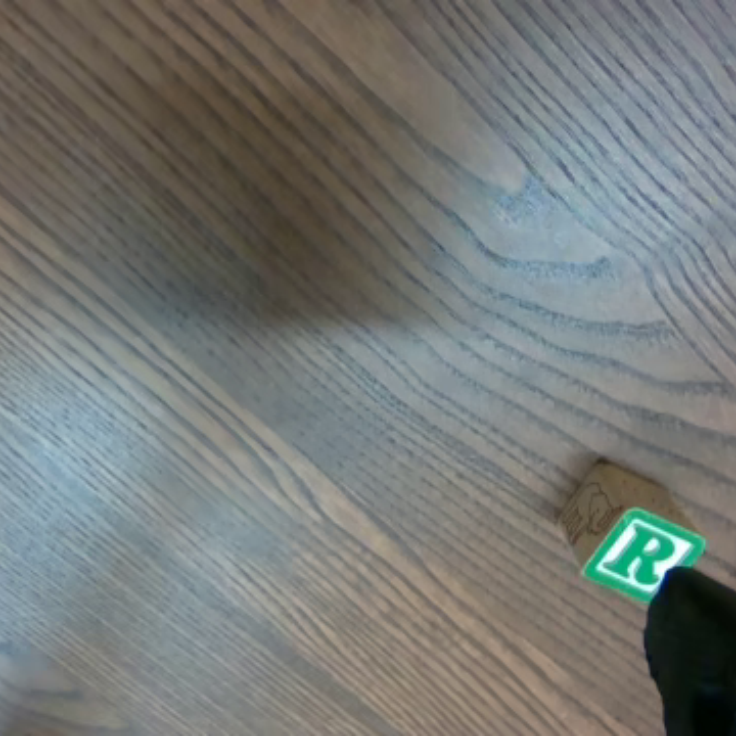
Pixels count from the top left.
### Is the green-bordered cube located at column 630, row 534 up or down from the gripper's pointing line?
down

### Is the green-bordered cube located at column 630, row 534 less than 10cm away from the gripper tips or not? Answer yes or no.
no

